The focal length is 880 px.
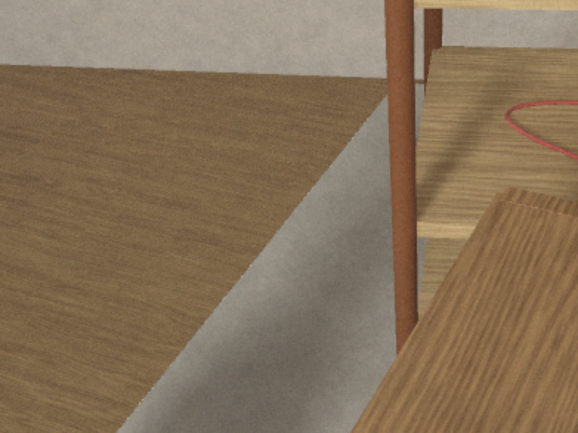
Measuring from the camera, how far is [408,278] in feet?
1.90

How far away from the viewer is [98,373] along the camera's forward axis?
5.826 ft

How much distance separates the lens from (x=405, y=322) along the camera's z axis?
1.977 feet

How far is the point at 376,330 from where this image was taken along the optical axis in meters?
0.72
